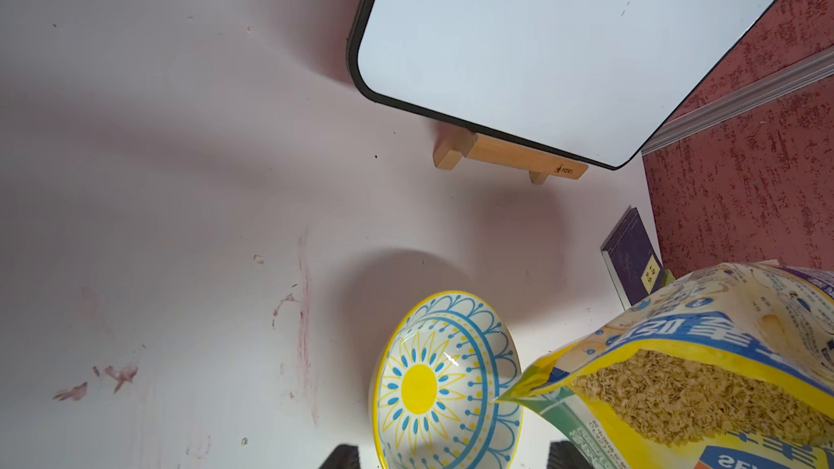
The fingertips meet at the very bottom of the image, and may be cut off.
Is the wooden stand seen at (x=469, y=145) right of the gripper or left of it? Right
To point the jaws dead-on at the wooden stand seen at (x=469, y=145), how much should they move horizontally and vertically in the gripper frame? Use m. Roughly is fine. 0.01 meters to the right, 0.04 meters up
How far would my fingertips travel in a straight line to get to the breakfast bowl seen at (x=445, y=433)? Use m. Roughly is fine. Roughly 0.16 meters
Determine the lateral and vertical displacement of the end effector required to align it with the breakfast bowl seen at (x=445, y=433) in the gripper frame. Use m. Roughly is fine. 0.01 meters to the left, 0.12 meters down
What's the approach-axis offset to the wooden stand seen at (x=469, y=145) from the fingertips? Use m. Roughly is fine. Roughly 0.22 meters
